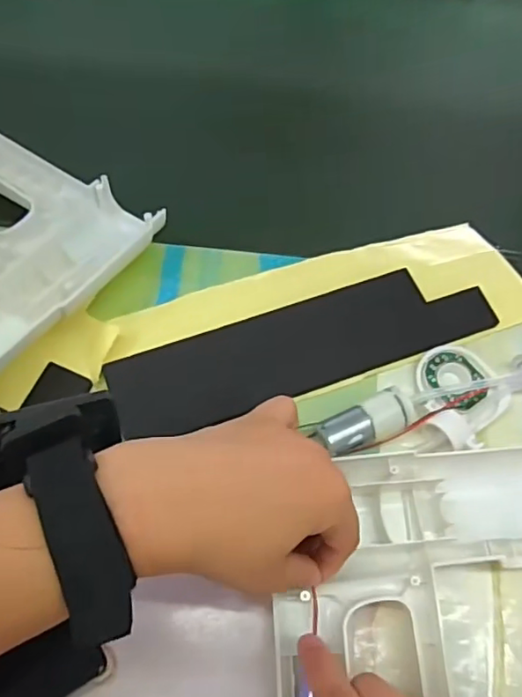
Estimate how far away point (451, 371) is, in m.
0.364
